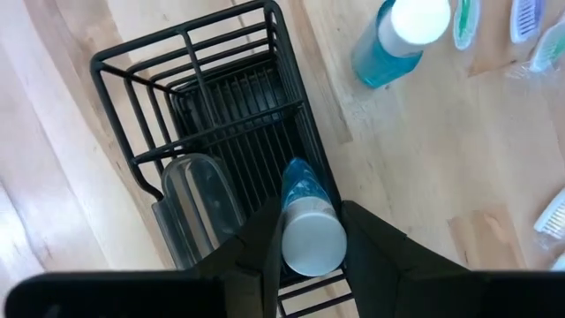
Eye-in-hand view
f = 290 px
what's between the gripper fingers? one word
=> Bottle
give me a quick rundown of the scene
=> A black gripper is holding a blue item with a white cap over a black wire basket on a light wood surface. A similar capped item sits outside the basket, and several brushes lie along the right side. A clear plastic container is at the left side of the basket.
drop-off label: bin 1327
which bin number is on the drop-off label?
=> The drop-off label says bin 1327.
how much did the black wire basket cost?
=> I can't tell the basket's price from a photo.
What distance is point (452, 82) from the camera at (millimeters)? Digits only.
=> 207
